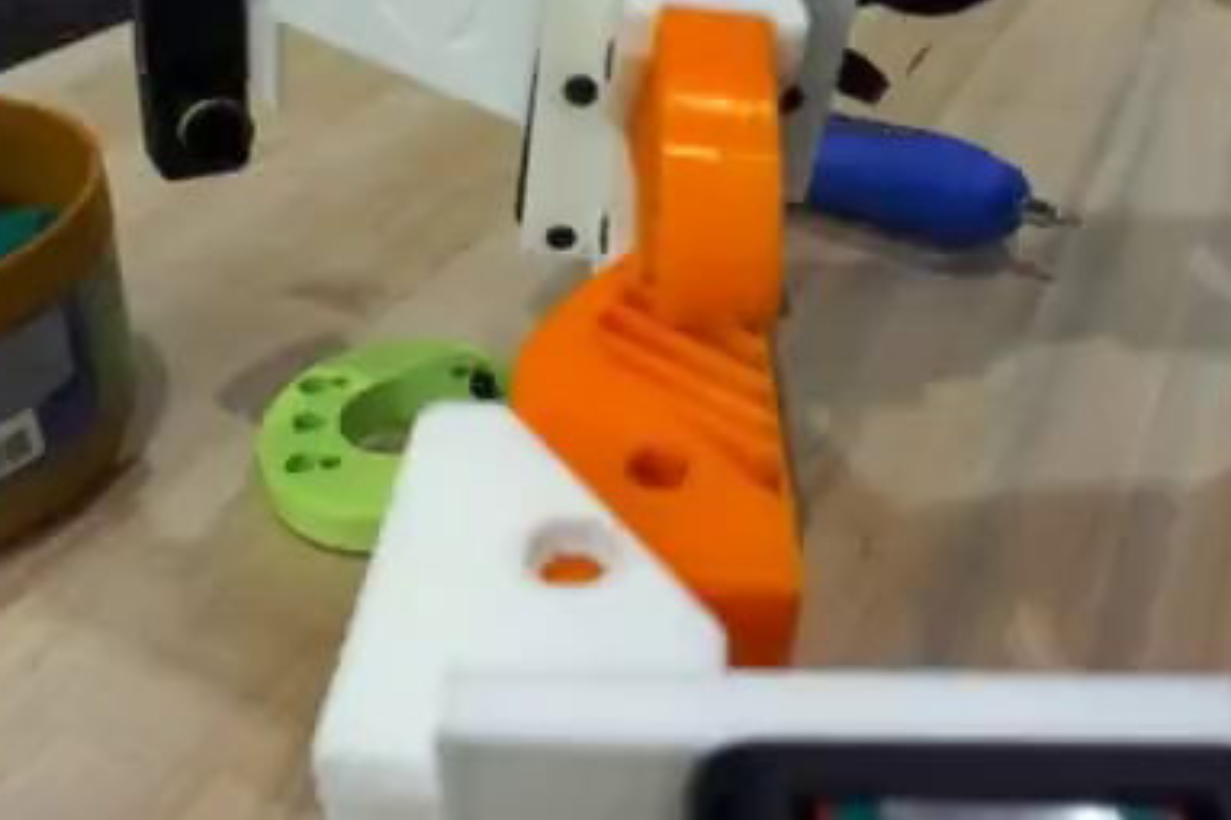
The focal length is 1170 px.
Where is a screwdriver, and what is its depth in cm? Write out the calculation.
Position in the image: (907, 181)
Opposite edges: (925, 245), (953, 136)
Span in the image = √((953 − 925)² + (245 − 136)²) = 113 px
True span ≈ 4.9 cm
Distance from the camera = focal length × true span ÷ span in the image = 1170 × 4.9 ÷ 113 = 50.7 cm
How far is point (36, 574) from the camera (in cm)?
35.0
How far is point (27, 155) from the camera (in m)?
0.397
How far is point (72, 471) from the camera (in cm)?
36.0
